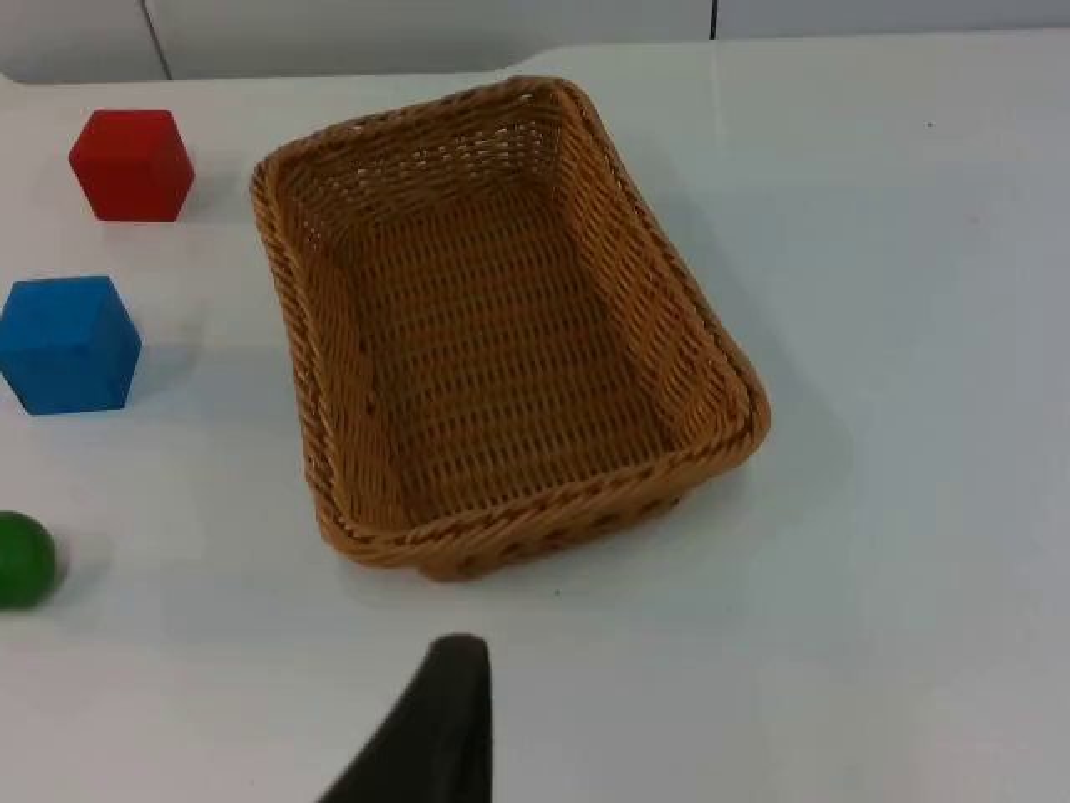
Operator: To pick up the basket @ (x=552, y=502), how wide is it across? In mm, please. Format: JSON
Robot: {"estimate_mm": 189}
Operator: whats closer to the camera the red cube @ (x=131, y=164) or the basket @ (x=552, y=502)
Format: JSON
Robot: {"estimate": "basket"}
